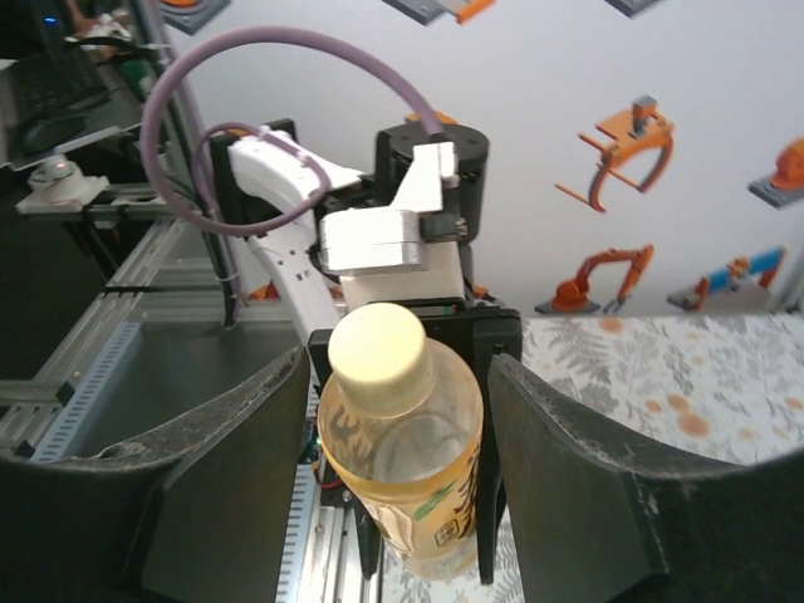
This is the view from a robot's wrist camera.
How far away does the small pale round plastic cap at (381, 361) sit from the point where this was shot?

14.0 cm

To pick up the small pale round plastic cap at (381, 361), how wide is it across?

2.8 cm

